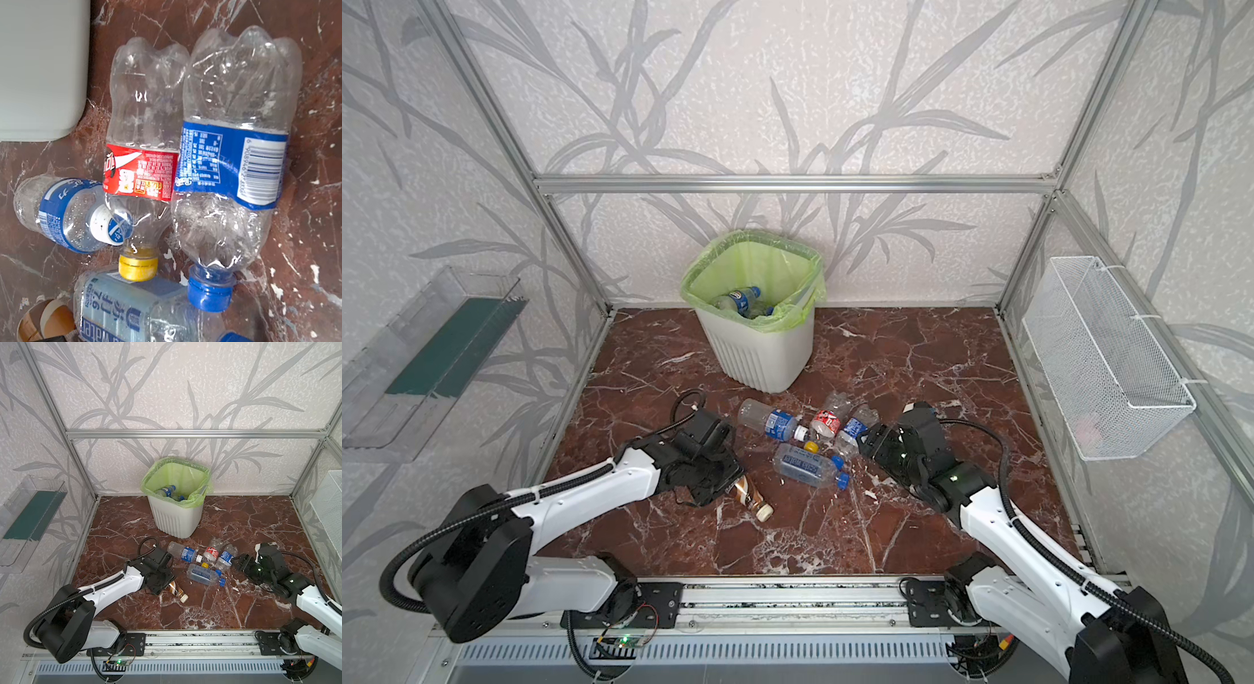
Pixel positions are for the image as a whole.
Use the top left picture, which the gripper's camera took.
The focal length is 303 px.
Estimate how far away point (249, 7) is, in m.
0.20
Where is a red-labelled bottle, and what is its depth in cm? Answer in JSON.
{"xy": [141, 170], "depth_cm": 20.1}
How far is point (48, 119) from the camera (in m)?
0.31
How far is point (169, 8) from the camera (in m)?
0.25
